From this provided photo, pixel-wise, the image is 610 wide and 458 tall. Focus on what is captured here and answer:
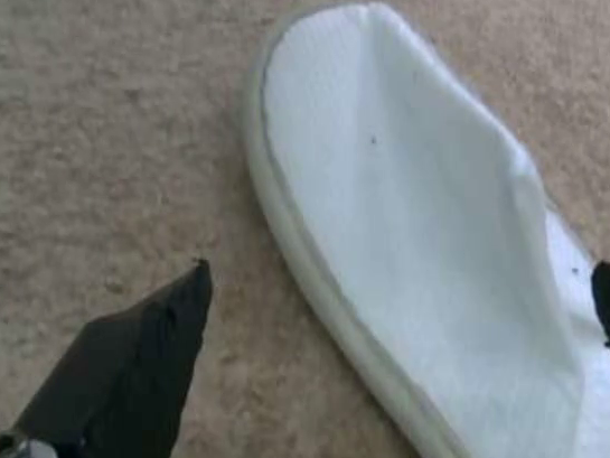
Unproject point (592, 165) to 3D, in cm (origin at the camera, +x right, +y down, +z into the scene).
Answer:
(14.3, -2.4, 26.0)

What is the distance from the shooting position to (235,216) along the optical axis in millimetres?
201

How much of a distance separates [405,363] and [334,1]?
0.177 meters

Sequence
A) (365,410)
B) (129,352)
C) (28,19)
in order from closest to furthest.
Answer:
1. (129,352)
2. (365,410)
3. (28,19)

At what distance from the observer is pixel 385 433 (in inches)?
6.45

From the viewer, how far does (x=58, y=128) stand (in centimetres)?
20.9

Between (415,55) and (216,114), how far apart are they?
0.081m

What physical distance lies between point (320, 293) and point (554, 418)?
0.079m

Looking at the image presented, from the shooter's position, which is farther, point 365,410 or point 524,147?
point 524,147

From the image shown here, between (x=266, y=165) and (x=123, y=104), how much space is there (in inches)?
2.50

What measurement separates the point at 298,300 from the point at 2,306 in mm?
88

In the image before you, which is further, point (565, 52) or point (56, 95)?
point (565, 52)

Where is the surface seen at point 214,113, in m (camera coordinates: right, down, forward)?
(-0.036, -0.034, 0.228)

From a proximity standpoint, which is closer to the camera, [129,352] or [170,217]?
[129,352]

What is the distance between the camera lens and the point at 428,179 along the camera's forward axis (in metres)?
0.195

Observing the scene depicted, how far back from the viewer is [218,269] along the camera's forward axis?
7.34 inches

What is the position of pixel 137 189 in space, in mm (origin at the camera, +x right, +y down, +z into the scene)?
(-58, -10, 199)

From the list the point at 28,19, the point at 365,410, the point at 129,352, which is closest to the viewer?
the point at 129,352

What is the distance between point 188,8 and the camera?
0.263 meters

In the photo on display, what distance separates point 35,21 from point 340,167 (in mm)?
136

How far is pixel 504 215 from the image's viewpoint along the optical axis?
18.3cm

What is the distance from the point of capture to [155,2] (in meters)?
0.261

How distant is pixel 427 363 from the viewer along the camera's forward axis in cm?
16.3
